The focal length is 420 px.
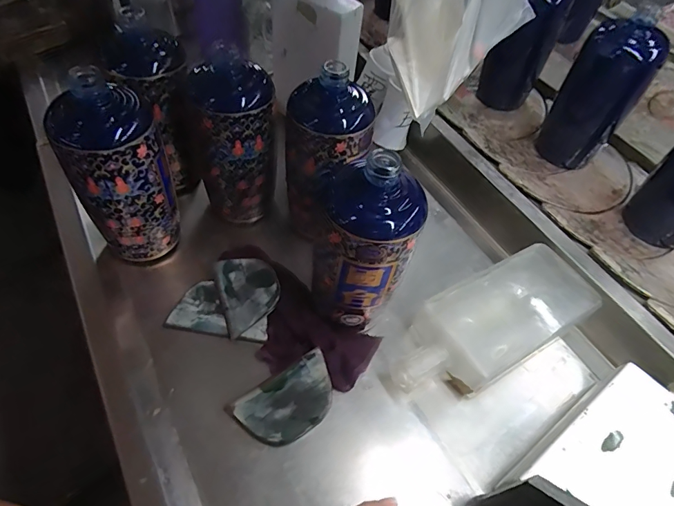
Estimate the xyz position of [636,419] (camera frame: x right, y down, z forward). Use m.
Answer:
(0.248, 0.138, 0.348)

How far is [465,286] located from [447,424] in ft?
0.423

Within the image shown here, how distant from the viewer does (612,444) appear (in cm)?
33.3

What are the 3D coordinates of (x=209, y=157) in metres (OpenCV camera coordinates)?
(-0.124, -0.092, 0.408)

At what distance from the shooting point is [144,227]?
15.76 inches

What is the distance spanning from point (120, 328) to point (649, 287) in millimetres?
550

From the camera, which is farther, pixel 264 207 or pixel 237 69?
pixel 264 207

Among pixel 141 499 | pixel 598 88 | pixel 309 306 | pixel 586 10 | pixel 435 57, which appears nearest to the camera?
pixel 141 499

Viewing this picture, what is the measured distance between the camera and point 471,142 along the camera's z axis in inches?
22.42

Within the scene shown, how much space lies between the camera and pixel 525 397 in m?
0.394

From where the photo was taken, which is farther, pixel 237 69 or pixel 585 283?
pixel 585 283

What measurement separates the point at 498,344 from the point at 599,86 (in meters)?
0.327

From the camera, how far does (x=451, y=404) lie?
0.391 m

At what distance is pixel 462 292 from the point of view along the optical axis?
410 millimetres

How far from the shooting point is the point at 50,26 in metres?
0.628

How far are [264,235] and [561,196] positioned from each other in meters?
0.376

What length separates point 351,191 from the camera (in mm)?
319

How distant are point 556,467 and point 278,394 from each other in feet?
0.739

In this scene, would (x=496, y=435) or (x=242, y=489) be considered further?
(x=496, y=435)

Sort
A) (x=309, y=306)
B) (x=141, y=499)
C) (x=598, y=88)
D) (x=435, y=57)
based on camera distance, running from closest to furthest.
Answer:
(x=141, y=499) → (x=435, y=57) → (x=309, y=306) → (x=598, y=88)

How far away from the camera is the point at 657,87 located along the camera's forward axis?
0.699 meters

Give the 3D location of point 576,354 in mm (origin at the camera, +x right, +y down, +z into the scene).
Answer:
(244, 103, 429)

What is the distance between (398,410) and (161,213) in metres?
0.289
